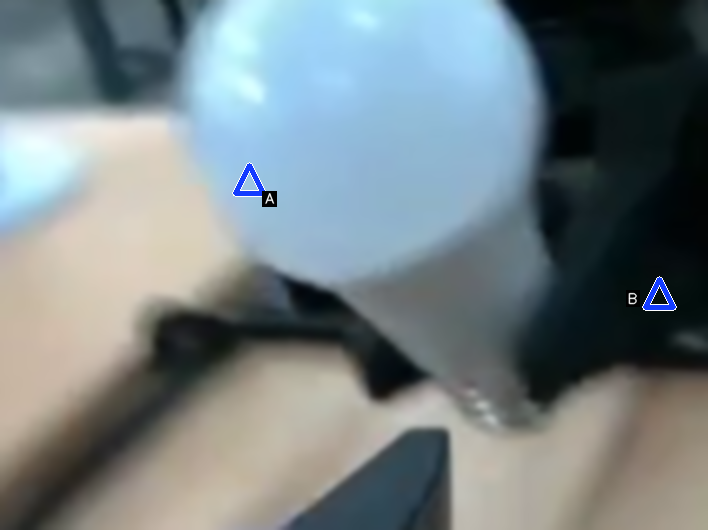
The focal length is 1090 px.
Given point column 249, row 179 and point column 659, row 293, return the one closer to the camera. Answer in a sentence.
When point column 249, row 179 and point column 659, row 293 are compared by distance to the camera, the closer is point column 249, row 179.
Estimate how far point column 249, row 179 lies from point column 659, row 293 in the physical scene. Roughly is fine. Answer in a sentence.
Taking depth into account, point column 659, row 293 and point column 249, row 179 are 9 cm apart.
